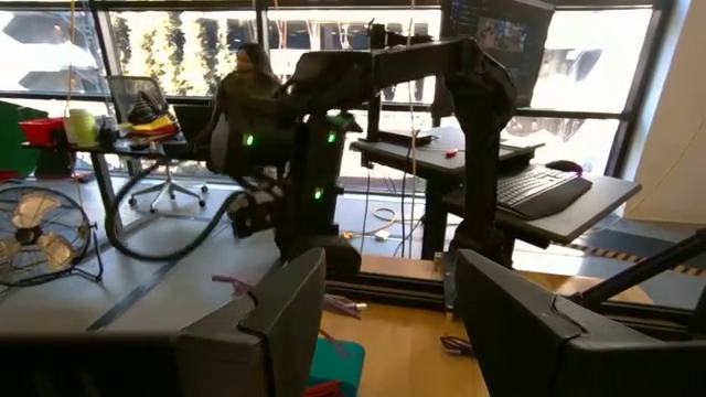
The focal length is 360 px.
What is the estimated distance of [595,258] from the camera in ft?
7.983

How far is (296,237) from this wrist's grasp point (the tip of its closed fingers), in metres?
0.254

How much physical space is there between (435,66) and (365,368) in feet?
1.432

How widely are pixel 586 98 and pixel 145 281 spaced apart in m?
3.679

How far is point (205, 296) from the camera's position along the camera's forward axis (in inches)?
82.06

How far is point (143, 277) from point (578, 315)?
2.633 metres

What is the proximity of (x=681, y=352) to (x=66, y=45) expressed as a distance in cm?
469.2

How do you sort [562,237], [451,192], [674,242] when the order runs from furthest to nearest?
1. [674,242]
2. [451,192]
3. [562,237]

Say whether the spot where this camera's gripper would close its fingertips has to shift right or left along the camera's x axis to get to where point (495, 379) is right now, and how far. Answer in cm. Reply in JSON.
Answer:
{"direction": "right", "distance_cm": 2.2}

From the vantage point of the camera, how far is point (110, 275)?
2.275m

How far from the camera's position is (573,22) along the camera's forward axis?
2866 mm

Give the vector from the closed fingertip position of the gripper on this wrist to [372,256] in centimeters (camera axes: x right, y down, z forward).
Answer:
(2.6, 10.5, 70.7)

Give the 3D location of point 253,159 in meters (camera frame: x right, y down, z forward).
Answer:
(-0.094, -0.039, 0.323)

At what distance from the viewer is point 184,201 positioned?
339.0 centimetres

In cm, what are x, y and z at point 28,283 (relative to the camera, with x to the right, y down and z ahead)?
(-195.1, 48.6, 210.0)

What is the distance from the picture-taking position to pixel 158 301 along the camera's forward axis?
79.95 inches

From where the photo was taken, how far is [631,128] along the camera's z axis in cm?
301.5

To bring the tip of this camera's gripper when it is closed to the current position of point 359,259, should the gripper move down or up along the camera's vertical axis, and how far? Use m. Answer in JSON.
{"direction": "down", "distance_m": 0.034}

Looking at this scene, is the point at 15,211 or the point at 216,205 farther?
the point at 216,205

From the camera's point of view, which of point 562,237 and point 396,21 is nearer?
point 562,237

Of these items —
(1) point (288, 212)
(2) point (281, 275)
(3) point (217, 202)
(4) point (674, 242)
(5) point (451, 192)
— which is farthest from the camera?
(3) point (217, 202)

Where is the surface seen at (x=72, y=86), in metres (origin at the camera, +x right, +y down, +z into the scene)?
(-2.845, -1.158, 3.533)

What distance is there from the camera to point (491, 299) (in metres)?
0.082

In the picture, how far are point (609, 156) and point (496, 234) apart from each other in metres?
3.315

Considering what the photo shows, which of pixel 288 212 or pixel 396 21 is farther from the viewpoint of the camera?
pixel 396 21

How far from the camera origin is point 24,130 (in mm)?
2020

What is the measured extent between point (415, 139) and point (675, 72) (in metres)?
2.627
